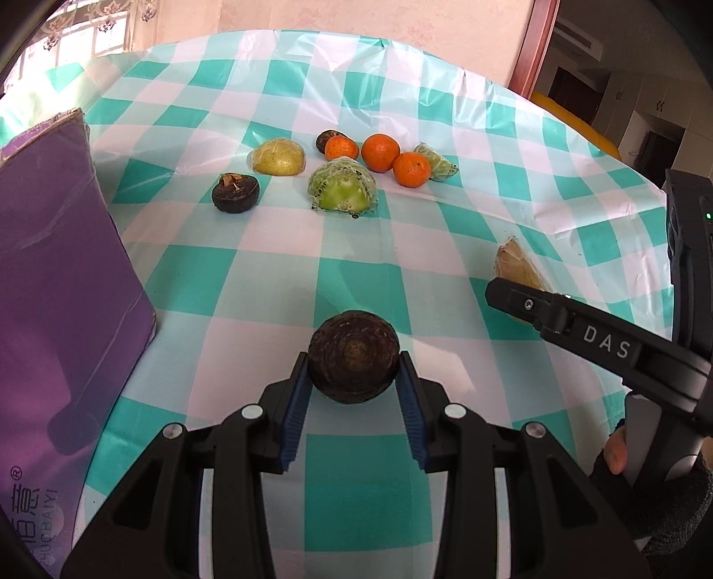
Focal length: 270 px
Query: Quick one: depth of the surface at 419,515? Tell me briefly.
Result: The camera is 3.5 in from the surface at 419,515.
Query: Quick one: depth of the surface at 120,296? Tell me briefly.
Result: The camera is 3.5 in from the surface at 120,296.
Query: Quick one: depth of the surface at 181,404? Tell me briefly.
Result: The camera is 4.0 in from the surface at 181,404.
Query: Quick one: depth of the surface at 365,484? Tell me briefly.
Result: The camera is 3.8 in from the surface at 365,484.
